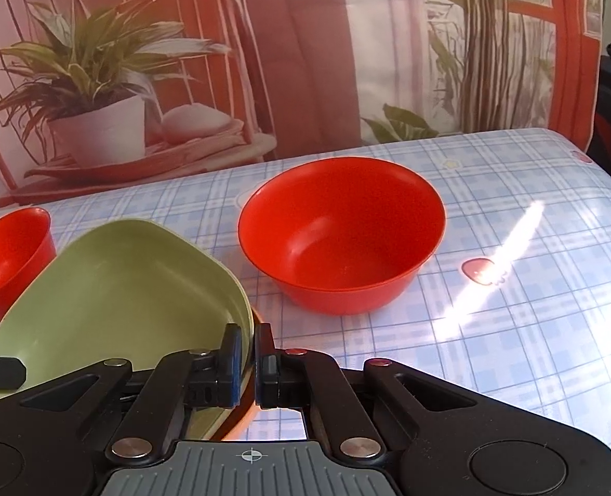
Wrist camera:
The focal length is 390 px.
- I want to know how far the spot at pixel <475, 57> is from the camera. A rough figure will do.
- 41 centimeters.
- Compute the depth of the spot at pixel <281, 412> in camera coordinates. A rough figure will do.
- 19 centimeters.
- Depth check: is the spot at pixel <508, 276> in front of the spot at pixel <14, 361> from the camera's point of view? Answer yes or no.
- No.
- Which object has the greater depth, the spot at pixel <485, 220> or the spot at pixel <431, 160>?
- The spot at pixel <431, 160>.
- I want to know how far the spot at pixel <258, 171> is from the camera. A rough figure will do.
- 37 centimeters.
